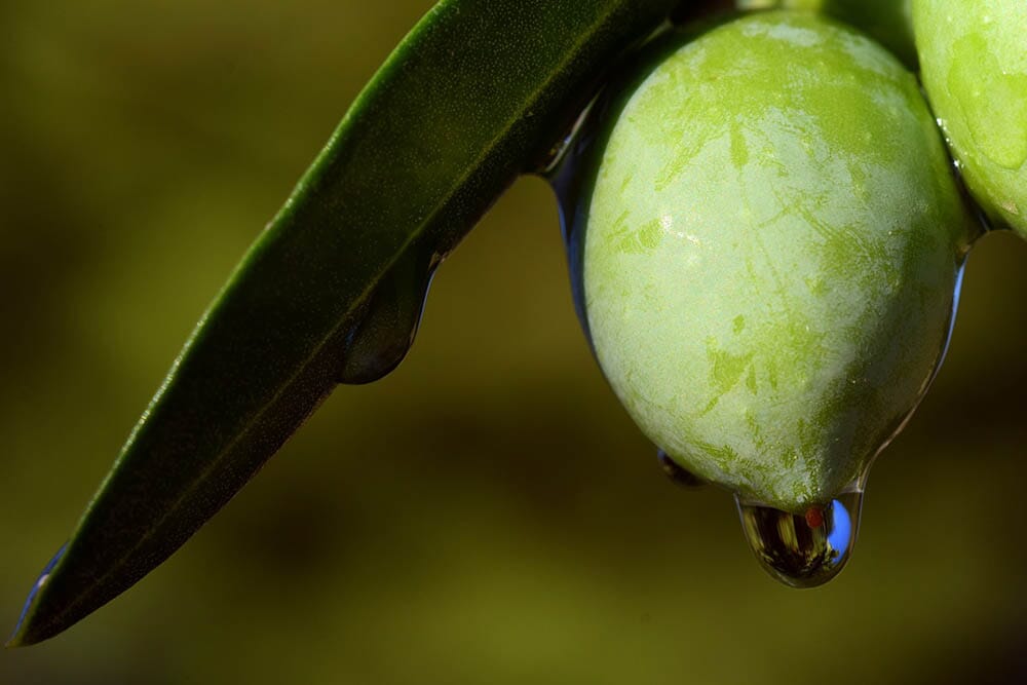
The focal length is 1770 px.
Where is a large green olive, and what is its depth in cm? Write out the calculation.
Pixel: (769, 254)
Endpoints: (769, 504), (773, 11)
Apparent size = sqrt((773 - 769)^2 + (504 - 11)^2) = 493 px
Physical size ≈ 2.0 cm
Distance = focal length * physical size / apparent size = 1770 * 2.0 / 493 = 7.2 cm
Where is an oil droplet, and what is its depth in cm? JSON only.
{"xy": [388, 319], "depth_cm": 7.4}
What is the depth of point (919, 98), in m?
0.074
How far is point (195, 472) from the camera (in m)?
0.067
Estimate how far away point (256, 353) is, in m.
0.067
